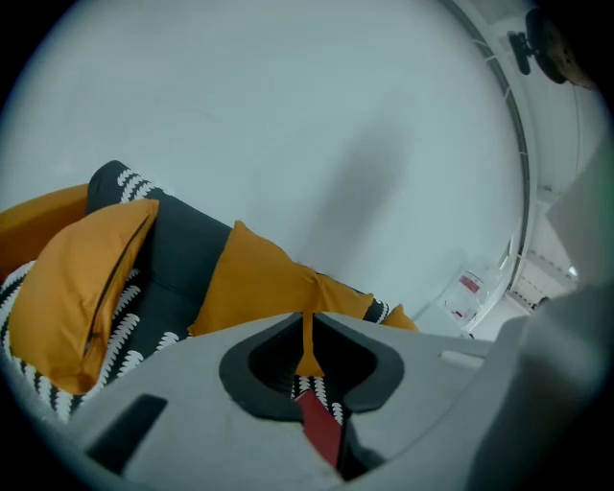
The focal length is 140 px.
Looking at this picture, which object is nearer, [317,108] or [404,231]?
[317,108]

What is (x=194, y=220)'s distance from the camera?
41.4 centimetres

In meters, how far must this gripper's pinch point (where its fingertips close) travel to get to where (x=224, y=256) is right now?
0.34

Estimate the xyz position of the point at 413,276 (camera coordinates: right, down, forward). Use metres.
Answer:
(0.626, 0.195, 0.727)

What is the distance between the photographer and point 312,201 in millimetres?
486

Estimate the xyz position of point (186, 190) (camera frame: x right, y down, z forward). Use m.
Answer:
(-0.419, -0.186, 0.404)

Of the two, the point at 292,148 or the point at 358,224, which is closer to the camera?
the point at 292,148

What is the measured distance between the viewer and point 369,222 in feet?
1.80

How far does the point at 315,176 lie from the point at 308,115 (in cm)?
20.2

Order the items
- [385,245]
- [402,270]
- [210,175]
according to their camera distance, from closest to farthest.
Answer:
1. [210,175]
2. [385,245]
3. [402,270]

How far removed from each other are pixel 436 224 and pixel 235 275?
0.92 m

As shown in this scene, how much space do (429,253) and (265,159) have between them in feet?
3.02

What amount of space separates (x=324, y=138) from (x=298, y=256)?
430 millimetres

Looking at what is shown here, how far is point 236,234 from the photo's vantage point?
1.227ft

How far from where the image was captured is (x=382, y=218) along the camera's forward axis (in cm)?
54.8

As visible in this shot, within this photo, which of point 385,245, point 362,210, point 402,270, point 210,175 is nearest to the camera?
point 210,175

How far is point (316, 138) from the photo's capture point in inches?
15.82

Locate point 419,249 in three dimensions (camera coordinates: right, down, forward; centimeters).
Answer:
(59.3, 3.3, 65.1)

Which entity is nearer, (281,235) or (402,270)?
(281,235)

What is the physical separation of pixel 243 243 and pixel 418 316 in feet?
4.23

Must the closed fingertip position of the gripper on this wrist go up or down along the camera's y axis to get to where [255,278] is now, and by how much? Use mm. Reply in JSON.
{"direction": "down", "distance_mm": 39}

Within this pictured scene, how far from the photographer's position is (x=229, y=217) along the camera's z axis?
0.47 meters

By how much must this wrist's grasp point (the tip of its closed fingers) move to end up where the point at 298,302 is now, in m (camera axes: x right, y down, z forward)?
(-0.031, 0.113, 0.279)

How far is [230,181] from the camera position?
0.42 metres

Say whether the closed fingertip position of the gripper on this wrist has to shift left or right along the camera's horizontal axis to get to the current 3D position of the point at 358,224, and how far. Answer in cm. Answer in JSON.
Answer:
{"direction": "right", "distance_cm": 19.2}

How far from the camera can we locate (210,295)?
1.129 ft

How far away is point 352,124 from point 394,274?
28.00 inches
